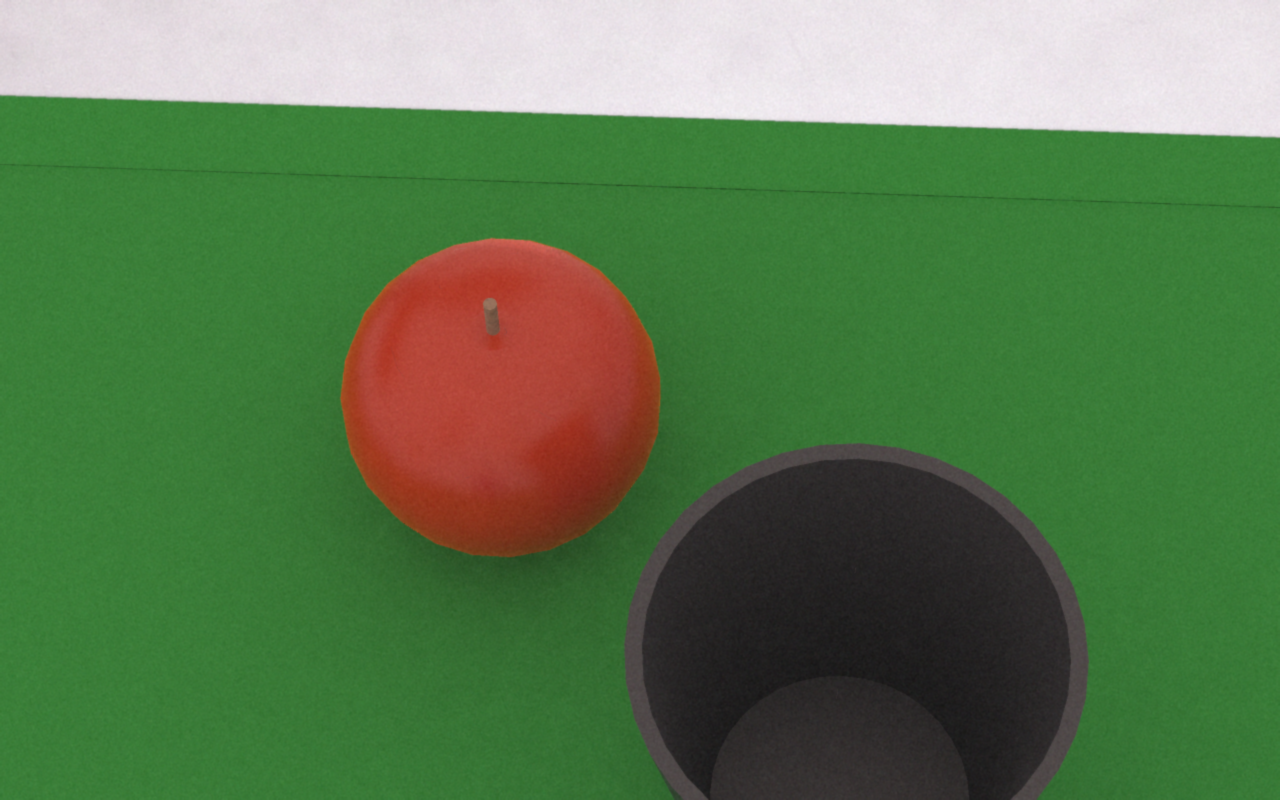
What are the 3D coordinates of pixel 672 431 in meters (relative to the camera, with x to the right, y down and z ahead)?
(0.007, 0.006, 0.663)

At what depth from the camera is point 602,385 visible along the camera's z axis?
0.612 m

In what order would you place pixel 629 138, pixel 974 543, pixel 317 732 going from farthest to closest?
pixel 629 138
pixel 317 732
pixel 974 543

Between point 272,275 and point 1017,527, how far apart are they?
0.187 meters

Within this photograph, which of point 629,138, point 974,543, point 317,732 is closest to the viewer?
point 974,543

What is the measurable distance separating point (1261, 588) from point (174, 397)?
0.221 m

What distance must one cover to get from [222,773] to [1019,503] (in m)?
0.166

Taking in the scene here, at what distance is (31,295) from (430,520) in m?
0.114

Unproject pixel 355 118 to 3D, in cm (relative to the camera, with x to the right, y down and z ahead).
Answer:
(-6.0, -6.0, 69.6)

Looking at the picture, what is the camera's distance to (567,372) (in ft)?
1.998

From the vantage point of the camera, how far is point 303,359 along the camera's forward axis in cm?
67.1

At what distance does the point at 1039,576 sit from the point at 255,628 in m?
0.165

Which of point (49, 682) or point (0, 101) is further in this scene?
point (0, 101)

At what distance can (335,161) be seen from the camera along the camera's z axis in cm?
69.1

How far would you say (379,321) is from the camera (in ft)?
2.036

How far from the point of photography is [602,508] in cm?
62.5

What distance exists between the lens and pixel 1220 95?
208.3 centimetres

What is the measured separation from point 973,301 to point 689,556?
0.127 metres

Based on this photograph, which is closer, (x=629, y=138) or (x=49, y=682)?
(x=49, y=682)

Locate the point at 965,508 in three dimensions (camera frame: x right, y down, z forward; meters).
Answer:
(0.057, 0.019, 0.575)

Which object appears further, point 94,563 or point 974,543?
point 94,563

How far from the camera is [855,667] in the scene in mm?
631

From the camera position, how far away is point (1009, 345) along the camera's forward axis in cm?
67.0
